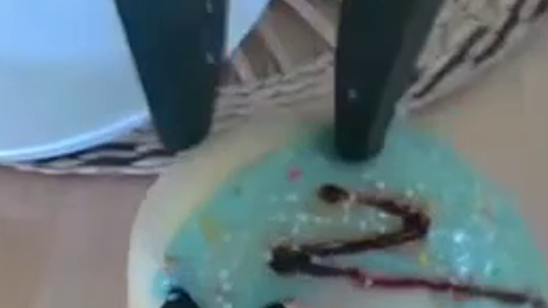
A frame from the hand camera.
depth to the point at (544, 226) (millimetres):
238
further back: the point at (283, 69) or the green-iced donut @ (360, 298):
point at (283, 69)
farther from lens, the point at (5, 113) or the point at (364, 202):
point at (5, 113)
the point at (440, 207) range from camera (millimetres):
108
nearest pick (the point at (100, 11), the point at (508, 226)):
point at (508, 226)
